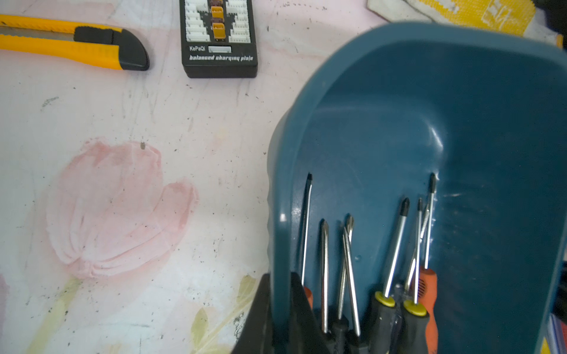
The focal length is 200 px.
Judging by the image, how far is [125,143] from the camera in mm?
178

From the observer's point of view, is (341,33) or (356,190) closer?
(356,190)

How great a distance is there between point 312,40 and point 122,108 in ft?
0.67

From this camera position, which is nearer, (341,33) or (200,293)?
(200,293)

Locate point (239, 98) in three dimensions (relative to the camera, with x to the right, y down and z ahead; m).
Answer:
(-0.041, -0.070, 0.201)

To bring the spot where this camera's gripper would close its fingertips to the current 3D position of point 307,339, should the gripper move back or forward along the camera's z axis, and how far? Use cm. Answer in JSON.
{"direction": "back", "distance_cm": 3.6}

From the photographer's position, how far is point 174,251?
0.560ft

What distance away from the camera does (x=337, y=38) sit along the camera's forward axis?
0.23 meters

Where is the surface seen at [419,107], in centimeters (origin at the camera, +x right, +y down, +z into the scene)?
(10.2, -4.5, 14.6)

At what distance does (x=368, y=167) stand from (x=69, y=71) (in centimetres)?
27.4

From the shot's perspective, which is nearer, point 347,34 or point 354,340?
point 354,340

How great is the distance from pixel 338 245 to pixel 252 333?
4.43 inches

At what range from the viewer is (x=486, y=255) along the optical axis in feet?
0.47

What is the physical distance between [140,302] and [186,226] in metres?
0.06

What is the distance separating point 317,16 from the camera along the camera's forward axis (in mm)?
233

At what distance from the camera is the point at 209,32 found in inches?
7.45

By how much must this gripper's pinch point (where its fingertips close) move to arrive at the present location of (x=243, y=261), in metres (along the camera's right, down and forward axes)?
(-0.033, 0.024, 0.082)

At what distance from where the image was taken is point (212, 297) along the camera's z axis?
6.66 inches

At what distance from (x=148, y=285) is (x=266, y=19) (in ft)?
0.88

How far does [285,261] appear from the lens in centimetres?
6.8

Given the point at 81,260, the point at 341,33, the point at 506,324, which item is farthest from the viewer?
the point at 341,33

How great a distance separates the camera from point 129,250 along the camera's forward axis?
16.5cm

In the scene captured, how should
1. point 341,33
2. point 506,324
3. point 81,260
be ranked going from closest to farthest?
point 506,324
point 81,260
point 341,33

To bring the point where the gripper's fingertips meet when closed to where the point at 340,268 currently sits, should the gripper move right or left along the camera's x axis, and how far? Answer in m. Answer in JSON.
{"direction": "right", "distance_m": 0.048}

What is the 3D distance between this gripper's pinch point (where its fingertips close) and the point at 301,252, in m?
0.06

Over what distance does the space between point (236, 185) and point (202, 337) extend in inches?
4.71

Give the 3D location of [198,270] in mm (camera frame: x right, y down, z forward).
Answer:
(-70, 78, 171)
